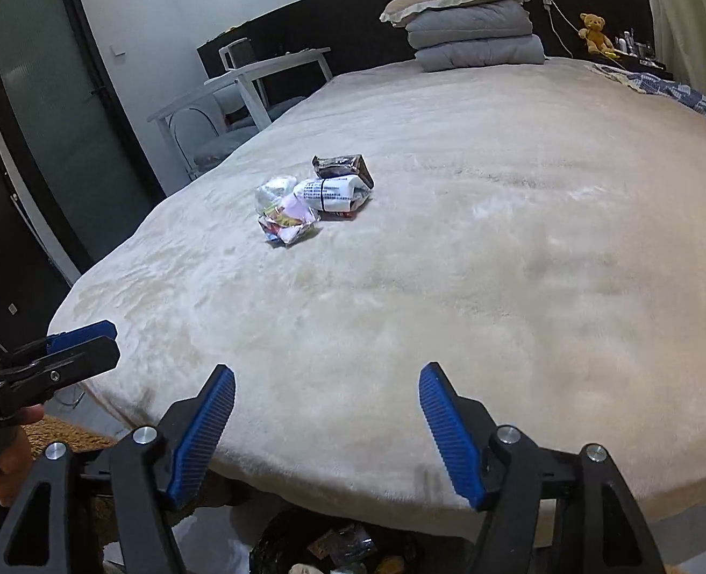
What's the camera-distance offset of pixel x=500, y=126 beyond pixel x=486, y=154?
Roughly 5.8 centimeters.
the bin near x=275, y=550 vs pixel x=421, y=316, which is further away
The bin near x=275, y=550.
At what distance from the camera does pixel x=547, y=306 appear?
Roughly 19.3 centimeters.
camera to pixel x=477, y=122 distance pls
Roughly 45.2 centimeters.
